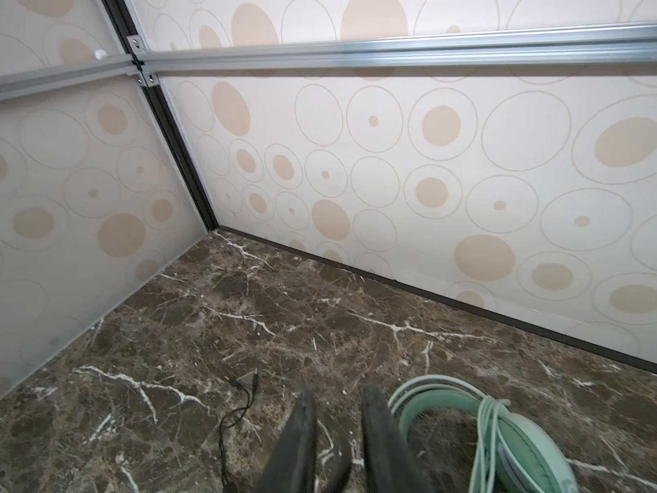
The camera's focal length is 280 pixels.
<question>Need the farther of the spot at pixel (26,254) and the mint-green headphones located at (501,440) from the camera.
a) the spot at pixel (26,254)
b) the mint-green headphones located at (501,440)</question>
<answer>a</answer>
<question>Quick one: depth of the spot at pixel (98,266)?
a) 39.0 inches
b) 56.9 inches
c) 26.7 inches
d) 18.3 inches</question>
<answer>c</answer>
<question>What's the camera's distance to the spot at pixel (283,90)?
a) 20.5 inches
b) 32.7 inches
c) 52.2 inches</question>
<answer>a</answer>
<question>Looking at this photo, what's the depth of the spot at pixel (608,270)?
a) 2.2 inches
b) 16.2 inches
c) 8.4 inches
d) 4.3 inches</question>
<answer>b</answer>
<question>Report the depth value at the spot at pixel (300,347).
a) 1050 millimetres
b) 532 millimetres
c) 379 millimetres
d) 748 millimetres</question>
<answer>b</answer>
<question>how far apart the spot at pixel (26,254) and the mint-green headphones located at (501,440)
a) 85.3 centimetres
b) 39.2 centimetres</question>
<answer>a</answer>
